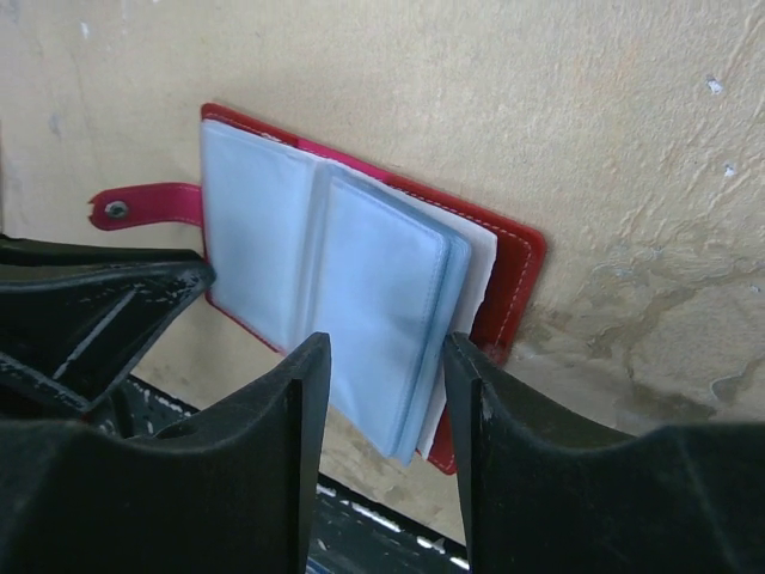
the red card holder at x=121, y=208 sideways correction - Left by 11.6 centimetres.
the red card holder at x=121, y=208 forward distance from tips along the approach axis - 7.4 centimetres.
